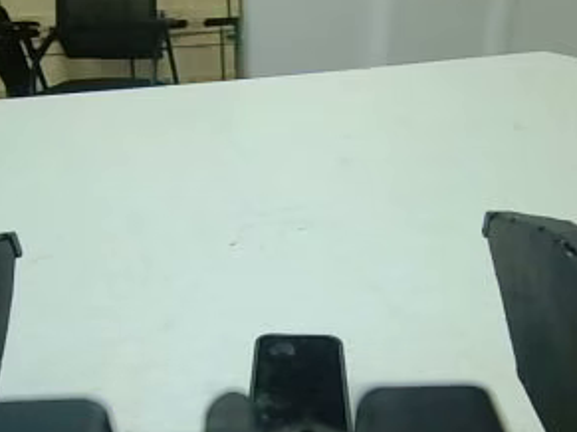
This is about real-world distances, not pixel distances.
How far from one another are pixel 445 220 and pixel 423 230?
0.02 m

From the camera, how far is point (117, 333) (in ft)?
0.61

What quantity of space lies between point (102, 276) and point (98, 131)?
0.20 m

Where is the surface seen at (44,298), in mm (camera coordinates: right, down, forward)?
(-87, 29, 203)

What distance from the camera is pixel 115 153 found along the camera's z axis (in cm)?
34.5

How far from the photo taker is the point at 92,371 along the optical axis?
0.17 m

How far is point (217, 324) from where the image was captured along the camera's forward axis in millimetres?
192

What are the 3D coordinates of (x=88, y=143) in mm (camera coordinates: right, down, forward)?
(-124, -45, 362)

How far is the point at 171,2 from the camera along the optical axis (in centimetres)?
269.1

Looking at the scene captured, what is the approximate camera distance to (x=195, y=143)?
36.5cm

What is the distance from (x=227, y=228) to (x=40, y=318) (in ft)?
0.30

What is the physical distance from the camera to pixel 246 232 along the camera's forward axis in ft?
0.83

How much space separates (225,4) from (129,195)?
2654 mm

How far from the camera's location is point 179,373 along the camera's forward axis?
0.17m

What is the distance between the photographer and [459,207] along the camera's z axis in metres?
0.28

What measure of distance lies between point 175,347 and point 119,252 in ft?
0.23

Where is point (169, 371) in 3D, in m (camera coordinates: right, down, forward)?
(-0.035, 0.046, 0.168)
